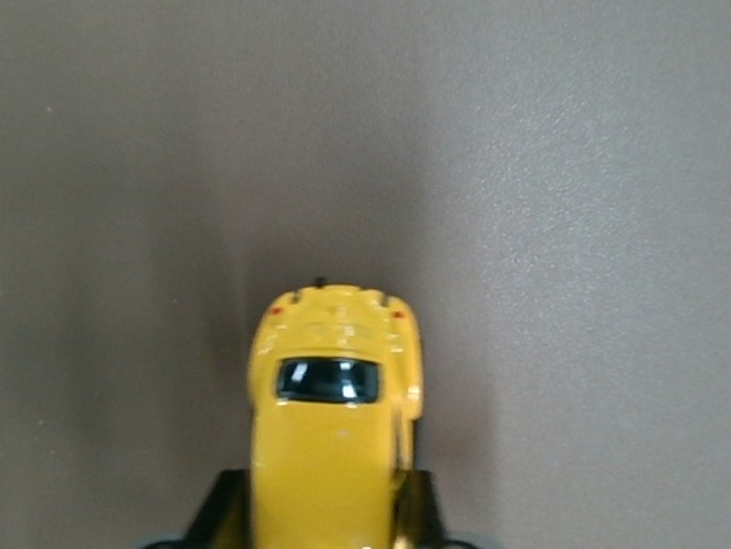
<question>Using depth, how far is point [55, 108] from point [625, 235]? (in centimeters) Tell me briefly.</question>
<answer>Straight line: 16.6 cm.</answer>
<question>Need depth of point [221, 380] from the camera. (in centimeters) Answer in a sentence.</question>
<answer>I'd estimate 17.8 cm.</answer>
<question>What's the distance to point [85, 72] from the camera position? (in centimeters) Tell me briefly.</question>
<answer>Close to 17.3 cm.</answer>
<question>Is point [55, 108] less than 9.7 cm out from the lens?</question>
<answer>no</answer>
<question>Could you estimate how far point [172, 186] is from the camera? (in centimeters) Answer in a sentence.</question>
<answer>The depth is 17.4 cm.</answer>
